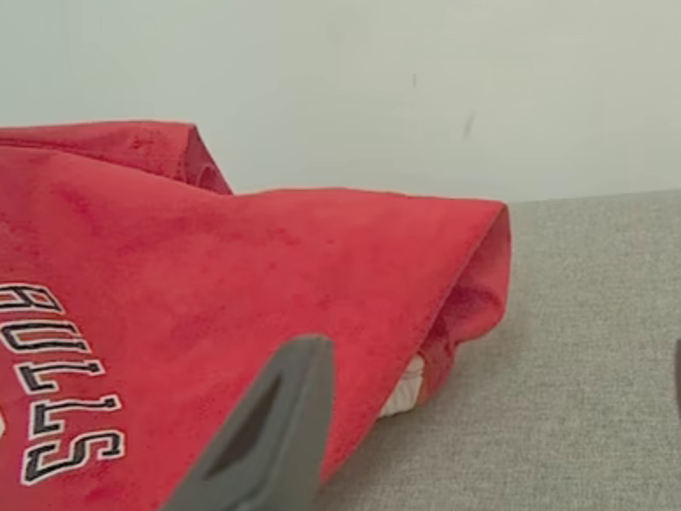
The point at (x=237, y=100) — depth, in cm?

Approximately 66.0 cm.

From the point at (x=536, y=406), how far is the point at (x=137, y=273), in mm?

Estimated: 131 mm.

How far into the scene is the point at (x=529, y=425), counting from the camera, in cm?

It's 26.8 cm away.

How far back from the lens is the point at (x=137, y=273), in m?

Maybe 0.280 m.

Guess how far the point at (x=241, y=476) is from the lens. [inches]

Estimated at 3.5 in.

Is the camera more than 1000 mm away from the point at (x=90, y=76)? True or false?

false

